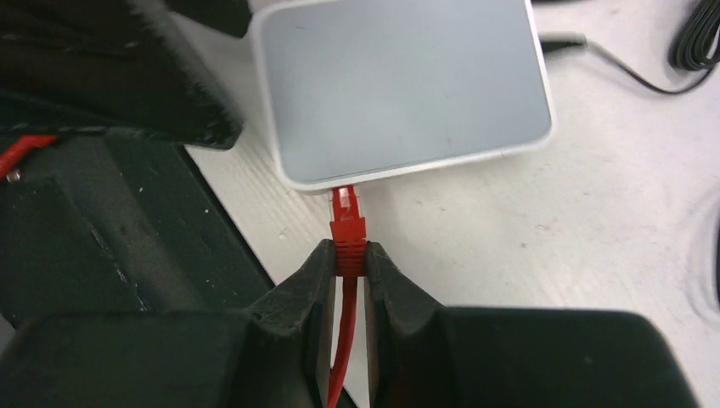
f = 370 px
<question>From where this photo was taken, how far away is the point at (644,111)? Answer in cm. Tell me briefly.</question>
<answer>16 cm or so.</answer>
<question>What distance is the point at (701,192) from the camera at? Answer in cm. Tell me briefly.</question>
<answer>Approximately 16 cm.</answer>
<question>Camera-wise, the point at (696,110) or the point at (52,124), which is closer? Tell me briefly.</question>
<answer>The point at (52,124), by the look of it.</answer>
